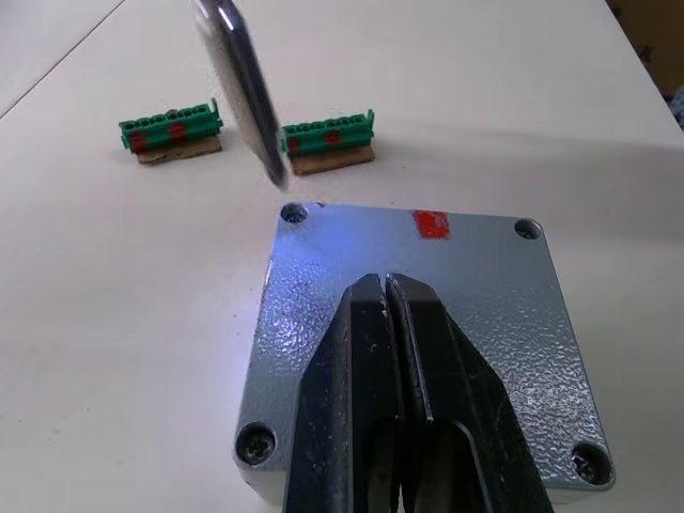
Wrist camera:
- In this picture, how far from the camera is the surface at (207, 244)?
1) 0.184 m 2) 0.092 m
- 1
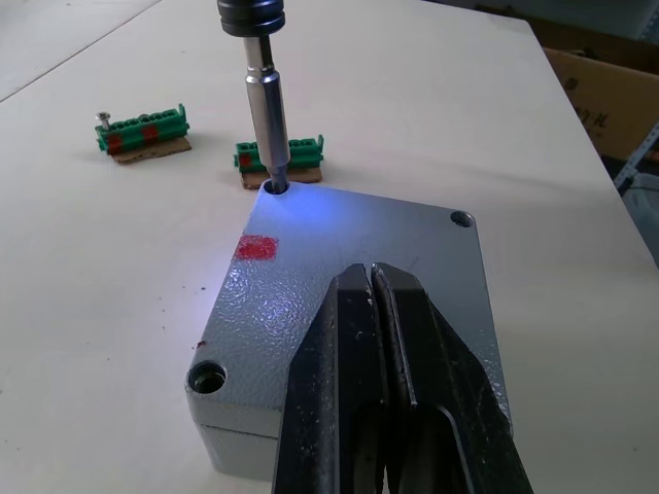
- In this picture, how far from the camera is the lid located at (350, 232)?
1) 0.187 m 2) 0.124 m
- 2
